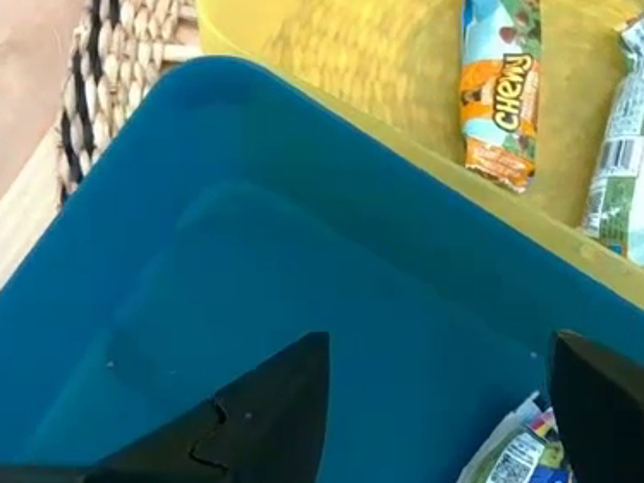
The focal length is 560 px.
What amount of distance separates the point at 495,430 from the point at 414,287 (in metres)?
0.059

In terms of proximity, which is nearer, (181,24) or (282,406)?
(282,406)

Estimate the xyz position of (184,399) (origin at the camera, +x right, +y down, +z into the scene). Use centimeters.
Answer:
(-4.5, 5.2, 18.6)

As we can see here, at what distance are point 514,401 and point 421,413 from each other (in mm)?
38

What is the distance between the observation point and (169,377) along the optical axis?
188 millimetres

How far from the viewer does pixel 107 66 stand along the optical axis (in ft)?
0.698

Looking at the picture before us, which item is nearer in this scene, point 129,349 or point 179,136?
point 179,136

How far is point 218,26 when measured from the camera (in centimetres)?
16.4

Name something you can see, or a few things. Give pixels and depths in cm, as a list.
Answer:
- orange bar (505, 62): 21.7 cm
- white-green bar (641, 133): 21.6 cm

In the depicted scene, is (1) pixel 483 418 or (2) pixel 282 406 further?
(1) pixel 483 418

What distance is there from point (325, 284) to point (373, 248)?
2.3cm

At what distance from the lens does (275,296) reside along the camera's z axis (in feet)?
0.661

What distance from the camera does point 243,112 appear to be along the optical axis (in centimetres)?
16.6

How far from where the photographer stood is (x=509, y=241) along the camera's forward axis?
156mm

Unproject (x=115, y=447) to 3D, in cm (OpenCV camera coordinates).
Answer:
(-6.5, 6.5, 17.9)

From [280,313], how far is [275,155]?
56 millimetres

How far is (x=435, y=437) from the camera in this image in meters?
0.197

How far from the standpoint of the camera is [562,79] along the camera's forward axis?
25.0cm
